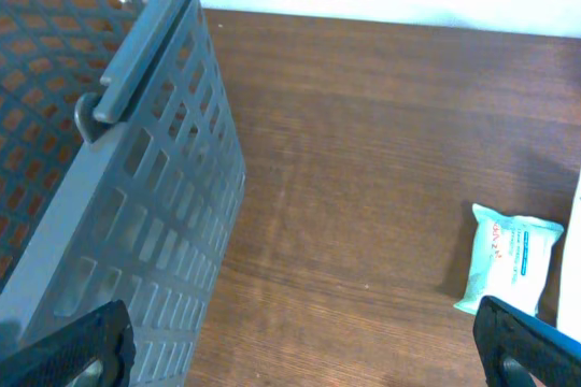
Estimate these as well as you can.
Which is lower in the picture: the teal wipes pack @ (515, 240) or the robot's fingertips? The robot's fingertips are lower in the picture.
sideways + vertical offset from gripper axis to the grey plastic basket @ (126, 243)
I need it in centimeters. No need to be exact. The gripper should go 9 centimeters to the left and 3 centimeters down.
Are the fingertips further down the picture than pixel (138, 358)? No.
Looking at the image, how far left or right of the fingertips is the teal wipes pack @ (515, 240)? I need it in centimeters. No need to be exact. It's 20 centimeters to the right.
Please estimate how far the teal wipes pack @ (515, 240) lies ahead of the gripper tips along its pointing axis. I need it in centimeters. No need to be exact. Around 21 centimeters to go.
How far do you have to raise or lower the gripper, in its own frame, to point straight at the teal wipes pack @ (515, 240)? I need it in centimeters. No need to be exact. For the arm to point straight at the teal wipes pack @ (515, 240), its up/down shift in the gripper's own frame is 12 centimeters down.
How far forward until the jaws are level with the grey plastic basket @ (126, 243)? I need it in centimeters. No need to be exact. Close to 8 centimeters.
